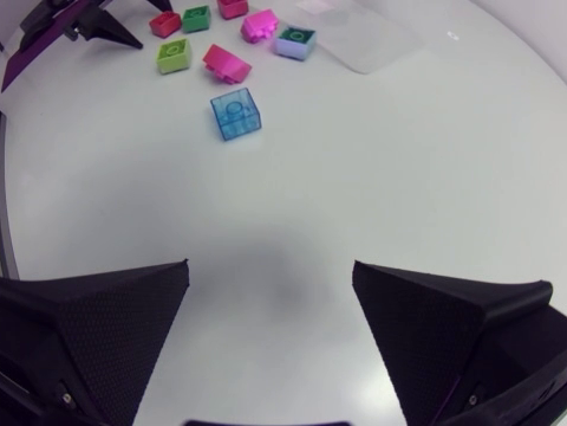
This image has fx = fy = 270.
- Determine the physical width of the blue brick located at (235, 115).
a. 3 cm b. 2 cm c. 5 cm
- a
